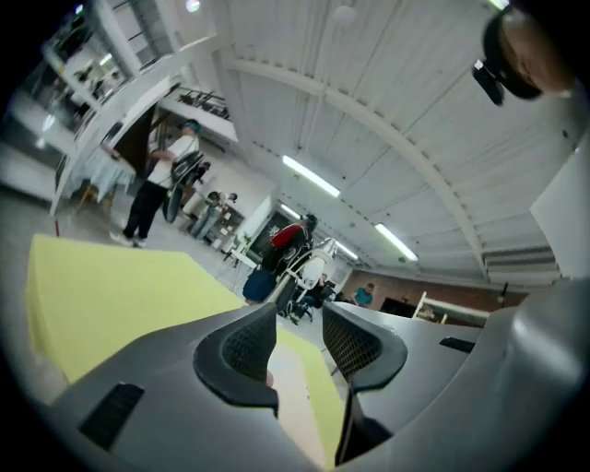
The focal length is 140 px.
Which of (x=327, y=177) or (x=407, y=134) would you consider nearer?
(x=407, y=134)

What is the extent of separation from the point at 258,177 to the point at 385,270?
5.23 metres

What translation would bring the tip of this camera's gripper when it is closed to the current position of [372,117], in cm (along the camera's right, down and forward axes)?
(80.9, -135.5, 104.8)

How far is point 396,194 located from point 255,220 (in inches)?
153.28

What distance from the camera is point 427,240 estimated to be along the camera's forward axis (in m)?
2.26

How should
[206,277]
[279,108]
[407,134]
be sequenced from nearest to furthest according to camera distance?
1. [206,277]
2. [407,134]
3. [279,108]

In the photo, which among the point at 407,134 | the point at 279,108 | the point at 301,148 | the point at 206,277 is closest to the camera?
the point at 206,277

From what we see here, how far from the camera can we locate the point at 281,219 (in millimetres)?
5050

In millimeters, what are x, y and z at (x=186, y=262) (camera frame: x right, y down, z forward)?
(-495, 121, 510)

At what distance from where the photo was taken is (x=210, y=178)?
12.443 feet

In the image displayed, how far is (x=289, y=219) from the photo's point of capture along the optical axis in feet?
16.82

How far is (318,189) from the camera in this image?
334.5cm

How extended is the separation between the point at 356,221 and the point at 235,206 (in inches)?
137.97

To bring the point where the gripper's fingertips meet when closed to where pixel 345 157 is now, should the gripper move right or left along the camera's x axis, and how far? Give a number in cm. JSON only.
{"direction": "right", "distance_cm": 74.9}

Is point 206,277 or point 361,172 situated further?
point 361,172

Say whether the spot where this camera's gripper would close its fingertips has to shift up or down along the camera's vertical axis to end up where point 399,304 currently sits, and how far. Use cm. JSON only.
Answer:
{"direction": "down", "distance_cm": 165.0}

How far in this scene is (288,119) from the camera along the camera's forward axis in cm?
195.8

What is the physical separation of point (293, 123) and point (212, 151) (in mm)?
3519

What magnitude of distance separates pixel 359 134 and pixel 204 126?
4.29 meters

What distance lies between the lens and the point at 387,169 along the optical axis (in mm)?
1735

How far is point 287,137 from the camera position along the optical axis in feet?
7.82

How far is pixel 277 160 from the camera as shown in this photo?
3.27 m

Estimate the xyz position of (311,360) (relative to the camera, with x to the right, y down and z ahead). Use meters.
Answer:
(0.047, 0.496, 0.434)

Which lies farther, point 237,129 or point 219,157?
point 219,157

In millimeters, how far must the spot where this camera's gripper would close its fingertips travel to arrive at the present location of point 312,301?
3479

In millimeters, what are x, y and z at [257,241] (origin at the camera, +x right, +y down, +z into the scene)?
(-1475, 255, 4838)

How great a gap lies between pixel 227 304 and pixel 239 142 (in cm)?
368.4
